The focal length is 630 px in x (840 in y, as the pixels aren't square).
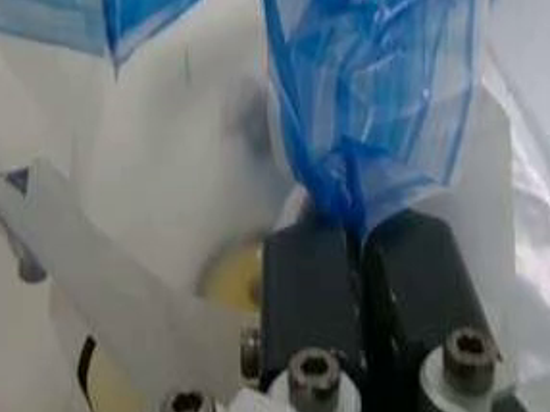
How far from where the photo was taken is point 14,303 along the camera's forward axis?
0.490m

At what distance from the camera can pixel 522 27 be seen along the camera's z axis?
1.005 feet

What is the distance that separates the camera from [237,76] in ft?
1.234

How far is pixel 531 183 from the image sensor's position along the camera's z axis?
0.946 ft

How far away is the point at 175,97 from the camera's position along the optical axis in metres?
0.404

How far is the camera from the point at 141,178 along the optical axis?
1.376 ft

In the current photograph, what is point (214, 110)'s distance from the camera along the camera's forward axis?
0.384 m

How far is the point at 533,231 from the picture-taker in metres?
0.283

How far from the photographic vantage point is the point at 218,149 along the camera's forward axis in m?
0.380
